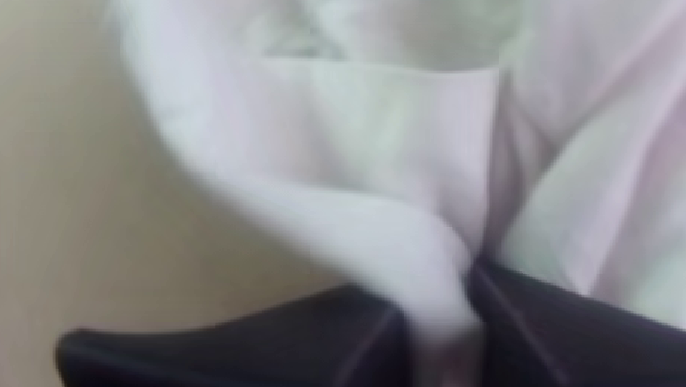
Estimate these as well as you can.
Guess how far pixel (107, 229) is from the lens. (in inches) 5.8 inches.
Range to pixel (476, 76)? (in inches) 4.4 inches.
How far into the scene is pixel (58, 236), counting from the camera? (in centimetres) 15.2 centimetres.
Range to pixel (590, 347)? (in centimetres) 5.1 centimetres.
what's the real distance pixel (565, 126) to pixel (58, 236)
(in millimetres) 157 millimetres.
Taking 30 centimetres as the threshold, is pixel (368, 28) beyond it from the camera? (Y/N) N.
